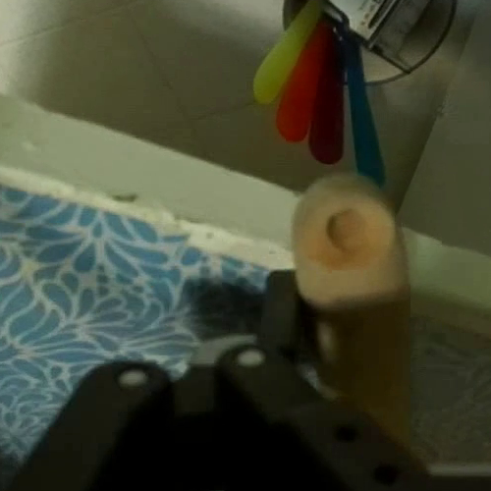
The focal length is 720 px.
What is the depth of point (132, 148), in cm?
15.0
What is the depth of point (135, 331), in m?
0.17
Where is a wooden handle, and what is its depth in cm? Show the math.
Position in the image: (346, 234)
Endpoints: (315, 315), (409, 306)
Size in the image = sqrt((409 - 315)^2 + (315 - 306)^2) = 94 px
Actual size ≈ 2.0 cm
Depth = focal length * actual size / size in the image = 720 * 2.0 / 94 = 15.3 cm
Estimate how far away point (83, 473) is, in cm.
9.2
